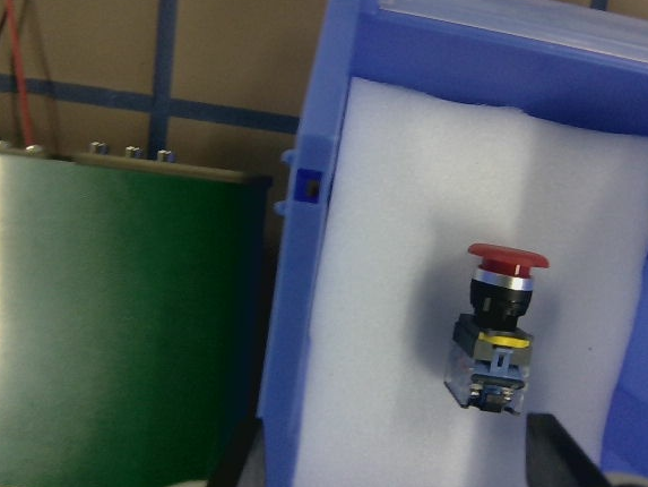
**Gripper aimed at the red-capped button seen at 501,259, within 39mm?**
no

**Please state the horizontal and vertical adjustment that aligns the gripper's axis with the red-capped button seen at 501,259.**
It's 2.3in to the right and 1.7in up in the gripper's frame.

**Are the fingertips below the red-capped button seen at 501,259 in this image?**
Yes.

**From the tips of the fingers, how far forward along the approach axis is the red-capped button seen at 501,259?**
It's 3.8in.

